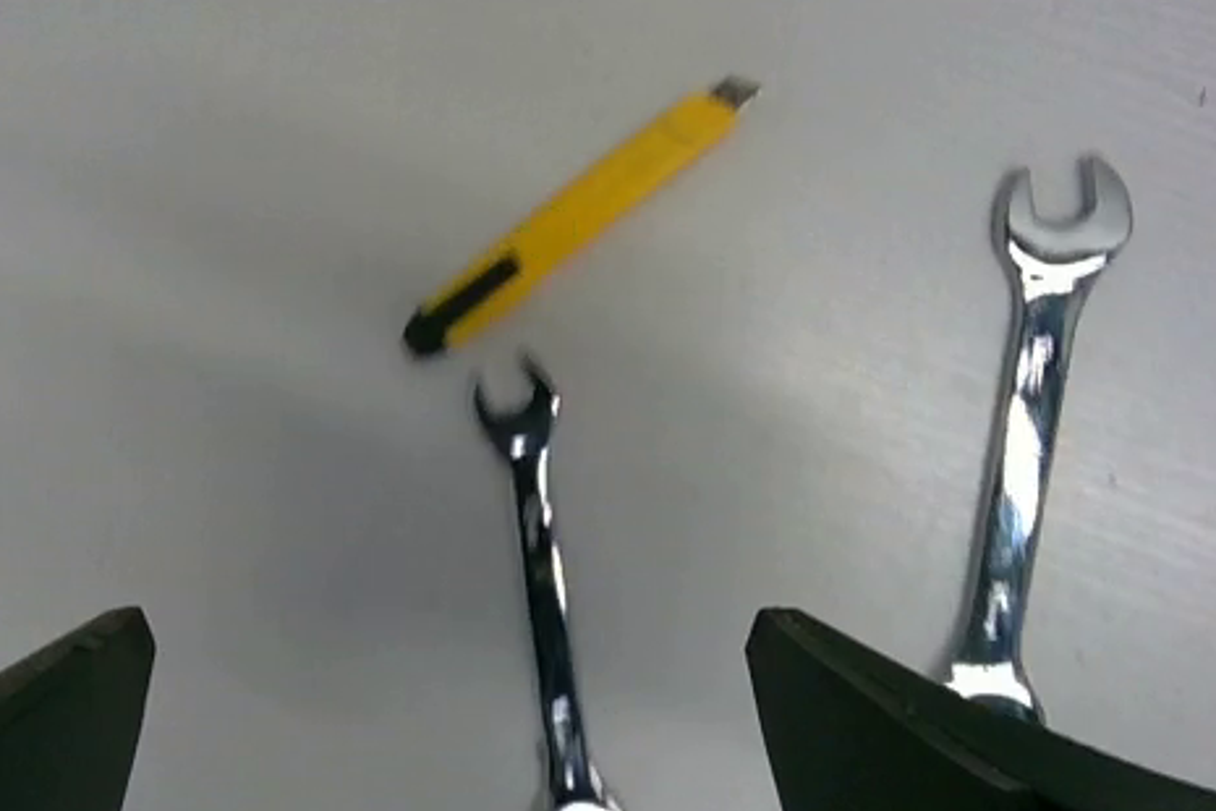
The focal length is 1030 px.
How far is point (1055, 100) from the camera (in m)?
0.250
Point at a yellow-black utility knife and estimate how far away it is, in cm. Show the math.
Position in the image: (675, 137)
Edge pixels: (410, 351), (744, 81)
Size in pixels = √((744 - 410)² + (351 - 81)²) = 429 px
Real size ≈ 11.2 cm
Distance = focal length × real size / size in pixels = 1030 × 11.2 / 429 = 26.9 cm
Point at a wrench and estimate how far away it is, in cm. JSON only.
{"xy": [571, 809], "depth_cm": 29.1}
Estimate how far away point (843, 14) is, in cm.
25.9
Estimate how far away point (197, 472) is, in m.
0.307
